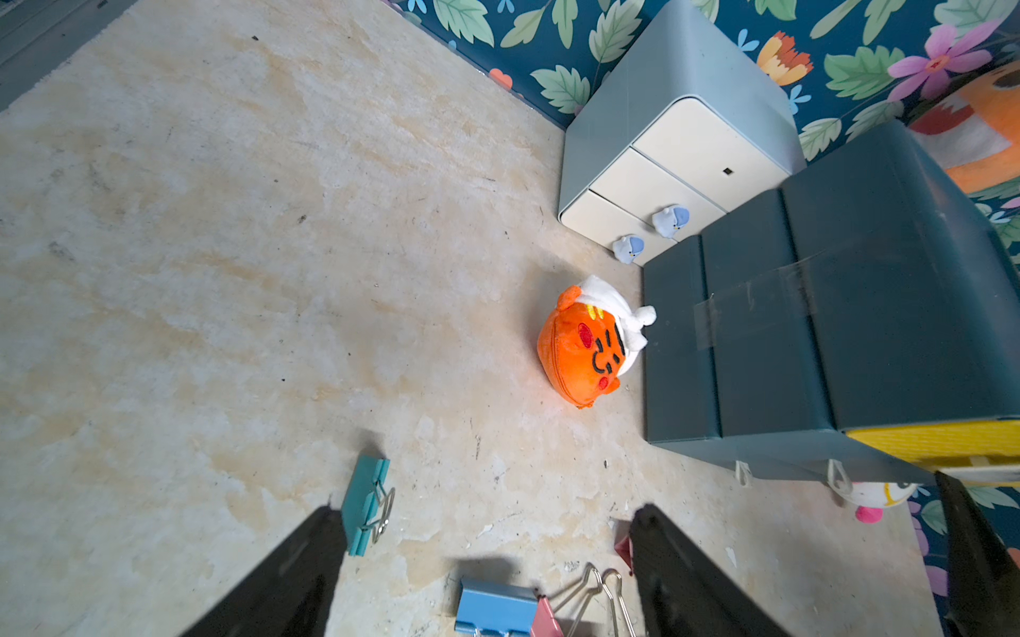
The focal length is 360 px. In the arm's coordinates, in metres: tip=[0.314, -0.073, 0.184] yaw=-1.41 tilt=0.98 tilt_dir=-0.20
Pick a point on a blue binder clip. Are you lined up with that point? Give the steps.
Blue binder clip: at (366, 498)
Going straight down, the gripper lands at: (380, 504)
Offset right in the picture ≈ -0.010 m
Offset up in the picture ≈ 0.004 m
Picture right, in the arm's axes = (cos(yaw), sin(yaw)) = (cos(-1.41), sin(-1.41)) = (0.160, -0.987)
Picture up, in the arm's axes = (-sin(yaw), cos(yaw)) = (0.987, 0.160)
Move = offset right * picture right + offset up * picture up = -0.010 * (0.160, -0.987) + 0.004 * (0.987, 0.160) = (0.002, 0.011) m
Goal = tip + move = (0.314, -0.073) + (0.002, 0.011) = (0.316, -0.062) m
Length of the move = sqrt(0.002^2 + 0.011^2) = 0.011 m
Lined up (within 0.02 m)? 0.011 < 0.02, so yes
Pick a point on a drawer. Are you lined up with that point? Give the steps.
Drawer: at (688, 140)
Going straight down, the gripper lands at: (380, 504)
Offset right in the picture ≈ 0.190 m
Offset up in the picture ≈ 0.254 m
Picture right, in the arm's axes = (cos(yaw), sin(yaw)) = (cos(-1.41), sin(-1.41)) = (0.160, -0.987)
Picture up, in the arm's axes = (-sin(yaw), cos(yaw)) = (0.987, 0.160)
Move = offset right * picture right + offset up * picture up = 0.190 * (0.160, -0.987) + 0.254 * (0.987, 0.160) = (0.281, -0.147) m
Goal = tip + move = (0.314, -0.073) + (0.281, -0.147) = (0.595, -0.220) m
Length of the move = sqrt(0.281^2 + (-0.147)^2) = 0.317 m
Lined up (within 0.02 m)? 0.317 >= 0.02, so no
